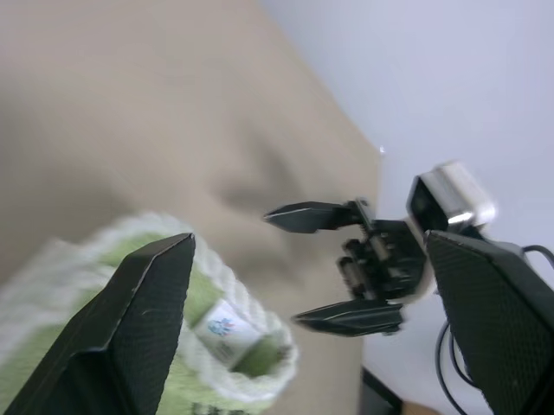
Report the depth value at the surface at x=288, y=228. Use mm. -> 254 mm
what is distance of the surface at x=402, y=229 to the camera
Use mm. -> 246 mm
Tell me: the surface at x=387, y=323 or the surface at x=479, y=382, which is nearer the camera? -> the surface at x=479, y=382
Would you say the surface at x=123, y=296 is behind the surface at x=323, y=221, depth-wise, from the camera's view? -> no
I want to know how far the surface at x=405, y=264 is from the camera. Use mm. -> 232 mm
